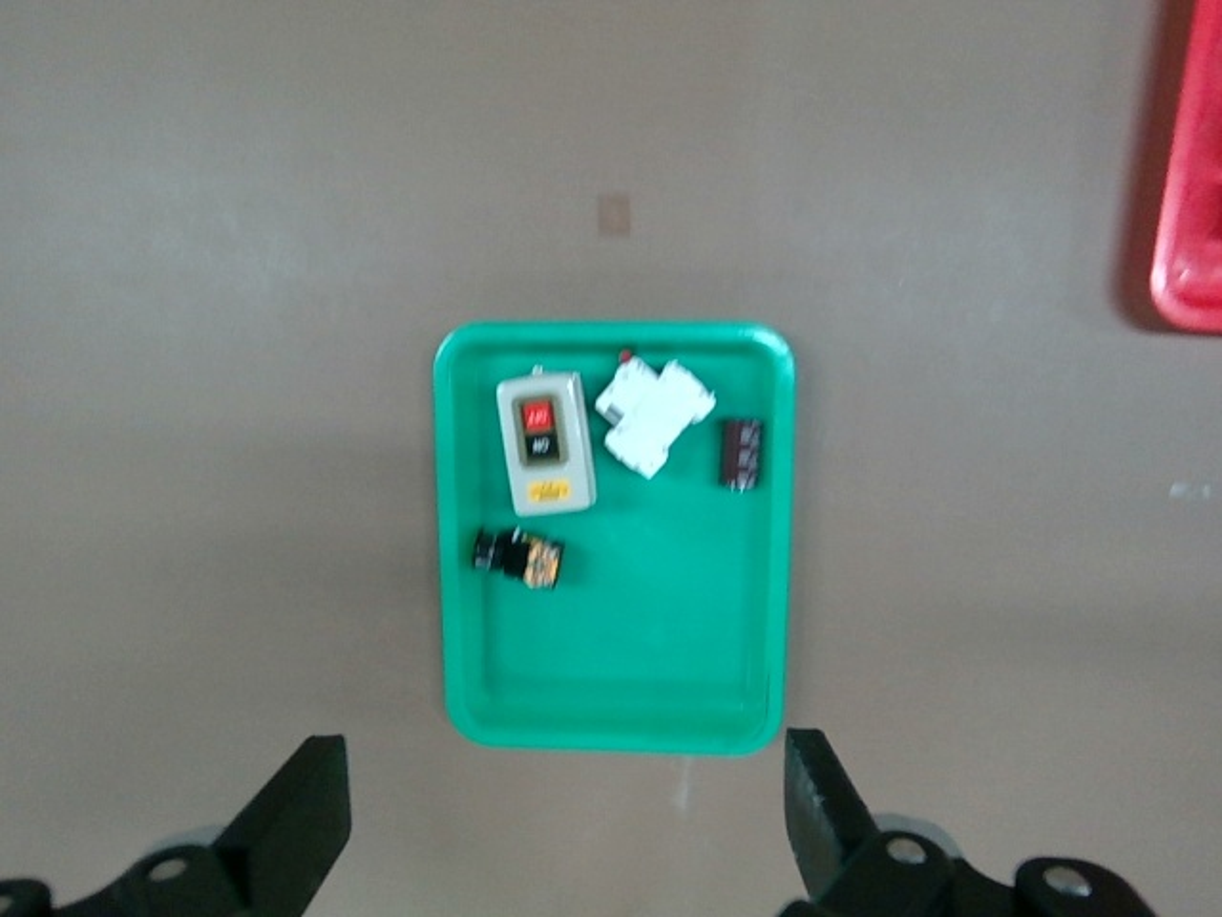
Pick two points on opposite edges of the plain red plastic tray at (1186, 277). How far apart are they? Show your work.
Actual size ≈ 18.2 cm
Edge pixels: (1186, 54), (1186, 329)
Size in the image = 329 - 54 = 275 px
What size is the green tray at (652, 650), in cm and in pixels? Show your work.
Actual size ≈ 33.3 cm
Edge pixels: (613, 323), (613, 749)
Size in the image = 749 - 323 = 426 px
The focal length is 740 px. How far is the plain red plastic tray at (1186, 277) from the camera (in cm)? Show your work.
Depth = focal length · actual size / size in the image = 740 · 18.2 / 275 = 49.0 cm
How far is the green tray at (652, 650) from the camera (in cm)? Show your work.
Depth = focal length · actual size / size in the image = 740 · 33.3 / 426 = 57.8 cm
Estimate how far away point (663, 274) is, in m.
0.55
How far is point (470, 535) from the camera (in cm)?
57.4
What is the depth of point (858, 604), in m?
0.58
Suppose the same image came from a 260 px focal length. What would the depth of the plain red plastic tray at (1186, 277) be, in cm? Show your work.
Depth = focal length · actual size / size in the image = 260 · 18.2 / 275 = 17.2 cm
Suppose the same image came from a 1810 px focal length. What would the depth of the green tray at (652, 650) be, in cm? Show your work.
Depth = focal length · actual size / size in the image = 1810 · 33.3 / 426 = 141.5 cm
